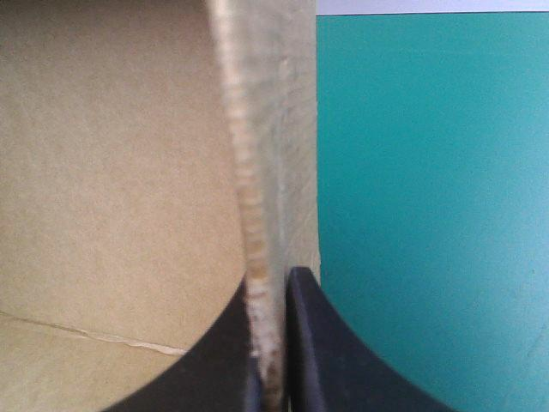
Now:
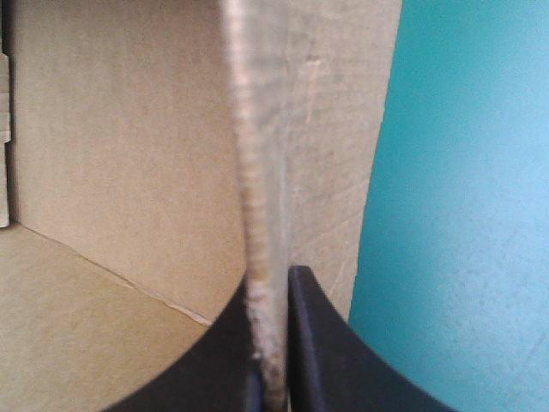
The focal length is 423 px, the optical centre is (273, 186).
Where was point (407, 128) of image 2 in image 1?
[380, 203]
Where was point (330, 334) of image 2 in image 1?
on the gripper
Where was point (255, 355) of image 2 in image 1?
on the gripper
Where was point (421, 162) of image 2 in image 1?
[393, 234]
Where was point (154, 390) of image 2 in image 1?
on the gripper
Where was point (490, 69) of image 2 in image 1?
[449, 149]
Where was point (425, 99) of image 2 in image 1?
[396, 177]
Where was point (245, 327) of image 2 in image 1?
on the gripper
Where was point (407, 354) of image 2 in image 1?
out of view
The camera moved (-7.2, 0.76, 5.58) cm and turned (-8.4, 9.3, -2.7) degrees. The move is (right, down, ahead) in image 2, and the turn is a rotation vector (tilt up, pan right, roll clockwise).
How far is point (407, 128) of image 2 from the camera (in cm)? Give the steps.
Same point in image 1: (380, 203)
Lens distortion: small
Corrected for the turn = (380, 203) rotated by (8.4, -9.3, 2.7) degrees = (310, 144)
Parallax in x = 310 - 407 = -97 px
Pixels from centre = 310 - 273 = 37 px
Depth = (focal length * move right - pixels from centre * move ahead) / parallax = (423 * (-7.2) - 37 * 5.58) / (-97) = (-3045.6 - 206.46) / (-97) = -3252.06 / (-97) = 33.5 cm
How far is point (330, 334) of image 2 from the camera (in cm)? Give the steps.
Same point in image 1: it moves with the camera, so can't triangulate
Depth: about 8.4 cm
